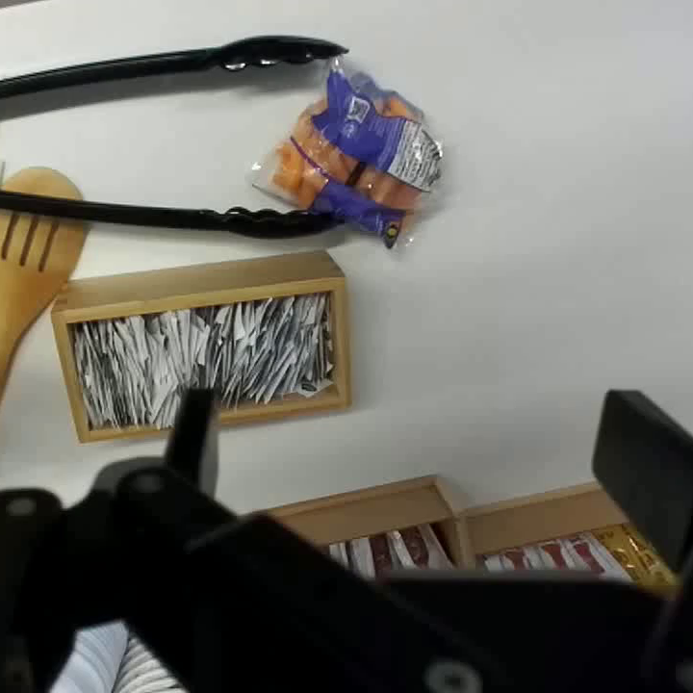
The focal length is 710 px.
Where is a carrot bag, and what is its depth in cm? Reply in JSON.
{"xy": [350, 166], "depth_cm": 43.7}
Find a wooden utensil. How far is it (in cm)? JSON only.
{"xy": [34, 248], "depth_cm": 45.6}
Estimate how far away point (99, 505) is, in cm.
11.7
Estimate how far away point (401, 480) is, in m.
0.568
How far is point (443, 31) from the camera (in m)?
0.436
